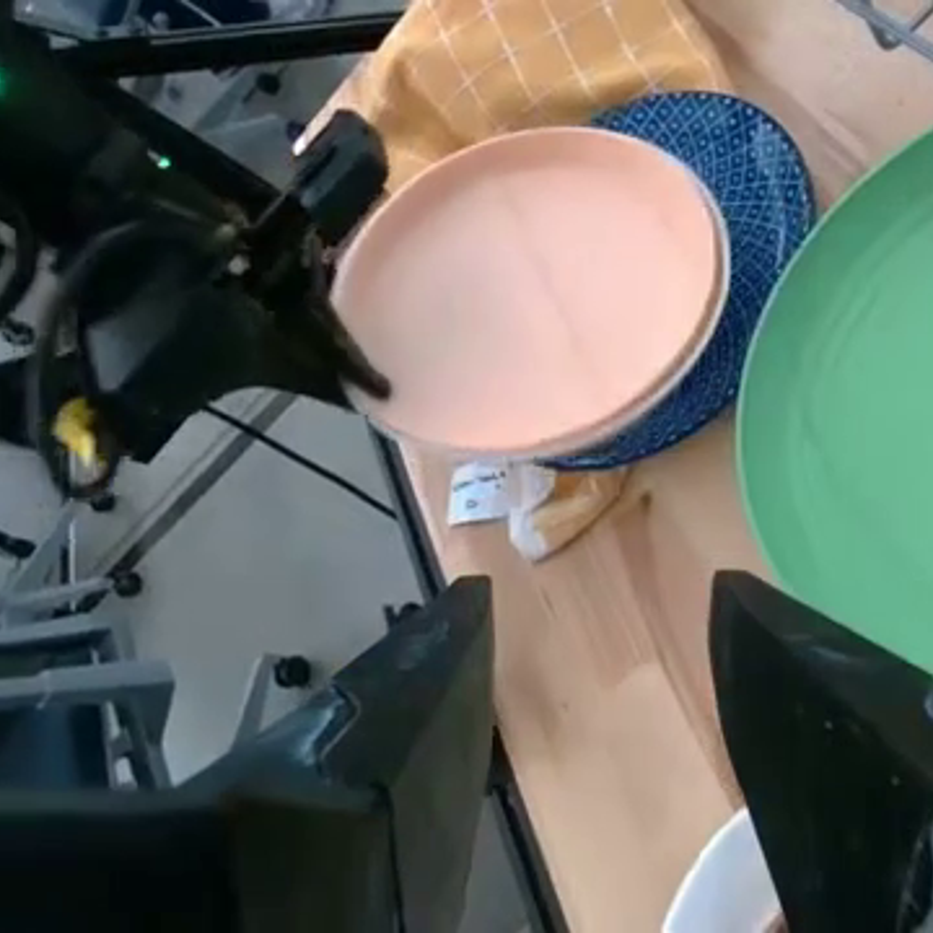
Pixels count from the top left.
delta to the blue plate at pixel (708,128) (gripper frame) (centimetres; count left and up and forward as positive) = (-7.9, 6.5, 36.4)
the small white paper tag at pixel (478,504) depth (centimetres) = 49.0
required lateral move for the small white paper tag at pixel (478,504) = left
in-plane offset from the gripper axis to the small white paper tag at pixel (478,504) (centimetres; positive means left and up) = (4.2, -13.9)
